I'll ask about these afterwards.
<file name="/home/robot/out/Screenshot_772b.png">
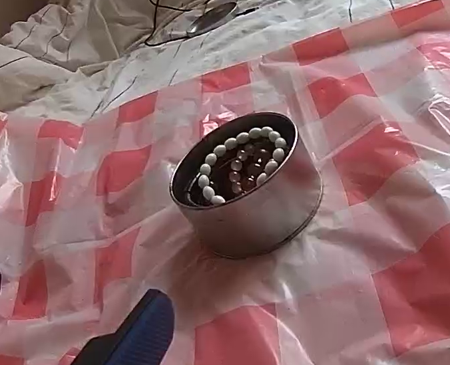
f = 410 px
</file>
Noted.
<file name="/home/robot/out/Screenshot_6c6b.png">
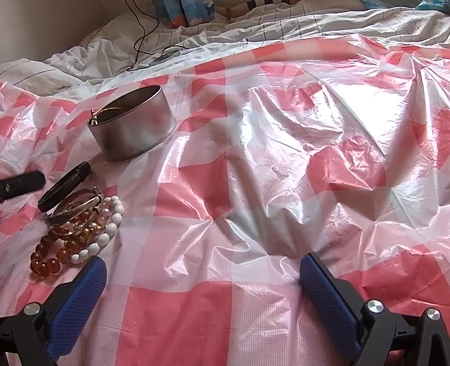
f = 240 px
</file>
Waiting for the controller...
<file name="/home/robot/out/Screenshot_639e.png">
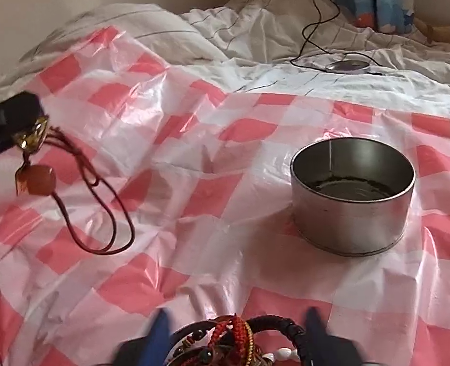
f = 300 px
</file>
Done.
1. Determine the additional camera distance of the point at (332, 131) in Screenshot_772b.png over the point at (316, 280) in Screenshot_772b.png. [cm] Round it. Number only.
9
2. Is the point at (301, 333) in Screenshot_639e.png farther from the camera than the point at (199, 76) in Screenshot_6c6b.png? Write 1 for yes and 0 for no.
0
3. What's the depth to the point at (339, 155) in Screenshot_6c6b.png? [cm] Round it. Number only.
16
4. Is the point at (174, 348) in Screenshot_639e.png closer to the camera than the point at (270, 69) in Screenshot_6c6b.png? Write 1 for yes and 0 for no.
1
